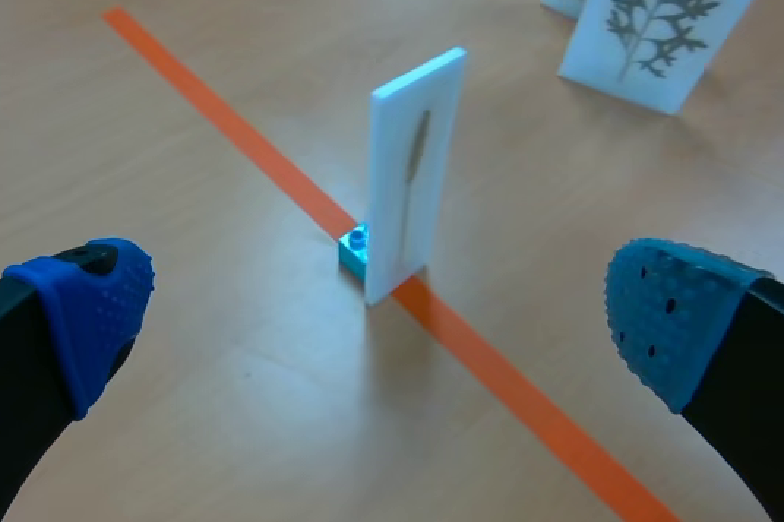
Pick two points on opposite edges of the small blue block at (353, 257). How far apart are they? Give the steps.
Real size: about 2.7 cm
Endpoints: (353, 228), (353, 275)
Size in the image = 275 - 228 = 47 px
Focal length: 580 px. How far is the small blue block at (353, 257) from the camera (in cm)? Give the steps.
Distance = focal length * real size / size in the image = 580 * 2.7 / 47 = 33.3 cm
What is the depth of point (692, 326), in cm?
8.4
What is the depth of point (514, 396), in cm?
29.4
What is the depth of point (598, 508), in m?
0.262
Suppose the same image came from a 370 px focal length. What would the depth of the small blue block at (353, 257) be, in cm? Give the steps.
Distance = focal length * real size / size in the image = 370 * 2.7 / 47 = 21.3 cm
